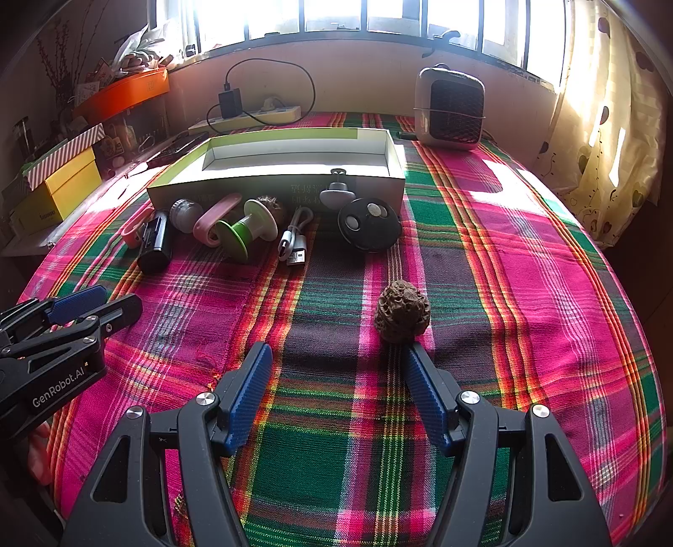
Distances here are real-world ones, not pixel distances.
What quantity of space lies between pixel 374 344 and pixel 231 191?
170mm

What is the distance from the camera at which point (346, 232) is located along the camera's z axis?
16.6 cm

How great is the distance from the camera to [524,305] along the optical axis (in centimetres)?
14.2

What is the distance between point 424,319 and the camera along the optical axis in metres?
0.114

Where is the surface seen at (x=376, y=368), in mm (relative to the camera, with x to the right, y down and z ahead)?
(20, 42, 120)

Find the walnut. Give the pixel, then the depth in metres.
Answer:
(402, 312), 0.112 metres

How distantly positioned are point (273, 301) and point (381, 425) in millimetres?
90

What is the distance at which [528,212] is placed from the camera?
226mm

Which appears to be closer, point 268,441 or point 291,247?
point 268,441

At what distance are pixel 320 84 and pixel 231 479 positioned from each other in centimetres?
68.1

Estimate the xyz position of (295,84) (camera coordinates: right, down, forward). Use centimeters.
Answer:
(-9.3, -47.1, 47.9)

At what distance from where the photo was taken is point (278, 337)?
13.2 centimetres

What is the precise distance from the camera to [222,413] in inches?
2.69

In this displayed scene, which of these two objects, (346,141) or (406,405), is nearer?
(406,405)

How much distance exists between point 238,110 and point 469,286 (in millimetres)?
576

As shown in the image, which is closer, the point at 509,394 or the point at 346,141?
the point at 509,394

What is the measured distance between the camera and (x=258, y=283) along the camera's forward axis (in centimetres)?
15.8

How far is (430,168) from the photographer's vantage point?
284 millimetres
